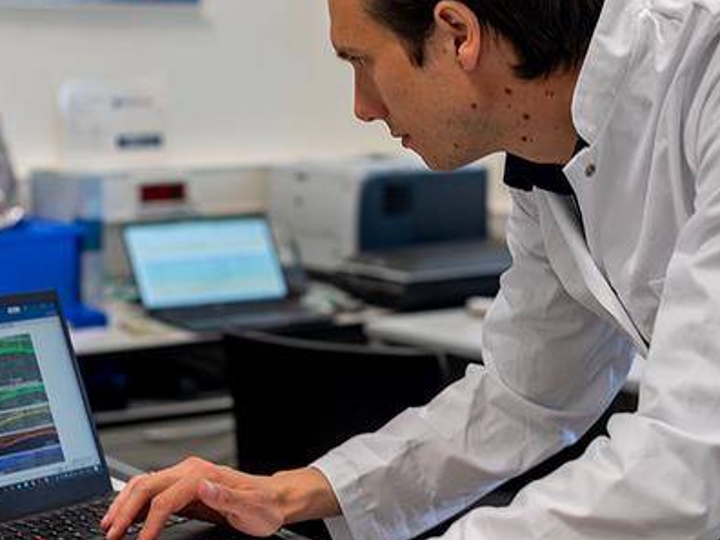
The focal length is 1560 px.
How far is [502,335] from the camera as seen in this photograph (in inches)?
62.0

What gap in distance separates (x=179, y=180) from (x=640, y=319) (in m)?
2.23

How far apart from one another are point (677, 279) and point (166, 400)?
199cm

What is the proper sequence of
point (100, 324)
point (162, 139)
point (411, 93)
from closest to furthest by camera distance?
point (411, 93) < point (100, 324) < point (162, 139)

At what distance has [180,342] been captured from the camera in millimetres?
2931

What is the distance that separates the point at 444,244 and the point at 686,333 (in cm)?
239

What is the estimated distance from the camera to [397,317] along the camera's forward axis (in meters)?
3.20

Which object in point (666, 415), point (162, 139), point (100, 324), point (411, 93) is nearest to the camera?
point (666, 415)

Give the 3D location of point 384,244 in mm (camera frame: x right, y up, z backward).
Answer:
(54, 57, -3479)

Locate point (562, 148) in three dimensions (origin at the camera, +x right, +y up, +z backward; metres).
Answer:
(0.18, 0.11, -1.41)

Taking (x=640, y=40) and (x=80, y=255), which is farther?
(x=80, y=255)

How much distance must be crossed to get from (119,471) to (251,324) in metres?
1.40

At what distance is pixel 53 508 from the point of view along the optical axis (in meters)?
1.48

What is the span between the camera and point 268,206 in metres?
3.74

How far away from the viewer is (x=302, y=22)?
151 inches

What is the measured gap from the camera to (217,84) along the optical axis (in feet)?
12.2

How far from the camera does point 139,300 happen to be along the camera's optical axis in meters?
3.22

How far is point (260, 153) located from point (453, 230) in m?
0.55

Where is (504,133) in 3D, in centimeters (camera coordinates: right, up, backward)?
(13, 12, -139)

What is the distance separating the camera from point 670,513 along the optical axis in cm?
109

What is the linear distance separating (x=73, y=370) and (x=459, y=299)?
1.82 metres

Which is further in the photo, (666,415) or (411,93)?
(411,93)

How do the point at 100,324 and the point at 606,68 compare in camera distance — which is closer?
the point at 606,68
